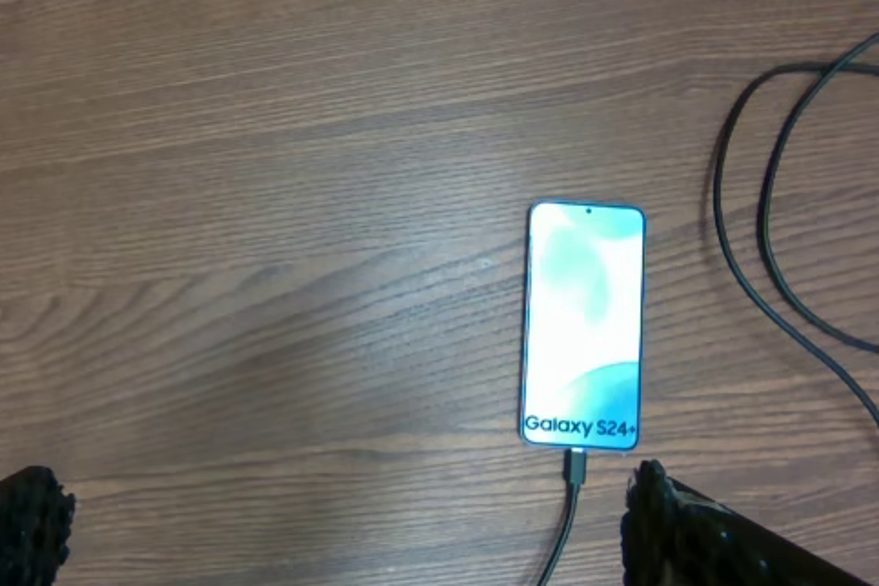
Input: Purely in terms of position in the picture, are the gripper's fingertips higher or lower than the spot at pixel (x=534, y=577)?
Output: Higher.
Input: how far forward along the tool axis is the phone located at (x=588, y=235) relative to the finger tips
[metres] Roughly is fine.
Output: About 0.29 metres.
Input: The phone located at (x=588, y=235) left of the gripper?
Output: No.
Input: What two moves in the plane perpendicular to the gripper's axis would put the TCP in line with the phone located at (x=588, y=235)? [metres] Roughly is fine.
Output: Right: 0.15 metres, down: 0.06 metres.
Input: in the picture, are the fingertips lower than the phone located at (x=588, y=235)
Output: Yes.
